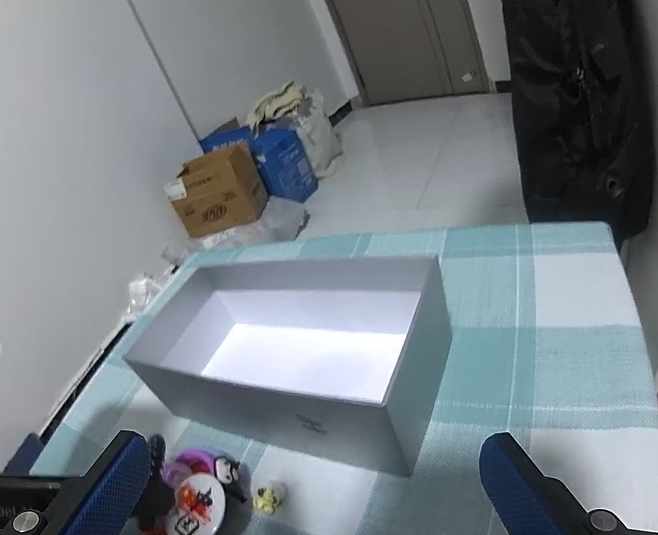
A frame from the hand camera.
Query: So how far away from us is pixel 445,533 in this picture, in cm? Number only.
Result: 14.0
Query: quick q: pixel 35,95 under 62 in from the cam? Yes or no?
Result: Yes.
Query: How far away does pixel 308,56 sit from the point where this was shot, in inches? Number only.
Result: 82.0
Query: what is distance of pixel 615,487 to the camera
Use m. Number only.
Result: 0.123
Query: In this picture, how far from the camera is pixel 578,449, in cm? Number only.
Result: 14.7
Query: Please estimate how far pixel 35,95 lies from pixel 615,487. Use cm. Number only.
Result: 133.3
